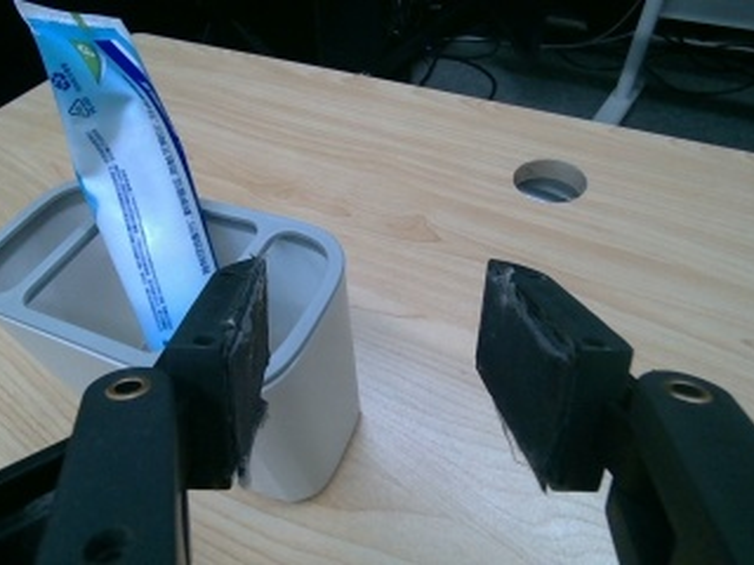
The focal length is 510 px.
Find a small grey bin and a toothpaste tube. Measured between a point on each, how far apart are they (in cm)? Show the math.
Small grey bin: at (41, 278), depth ≈ 19.7 cm
Toothpaste tube: at (135, 180), depth ≈ 19.2 cm
Difference in the image plane ≈ 5.3 cm
Depth difference = 19.7 - 19.2 = 0.5 cm
Total distance = √(difference in the image plane² + depth difference²) = √(5.3² + 0.5²) = 5.3 cm
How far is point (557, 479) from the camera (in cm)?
7.8
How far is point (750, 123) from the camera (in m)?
1.365
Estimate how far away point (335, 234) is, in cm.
35.4
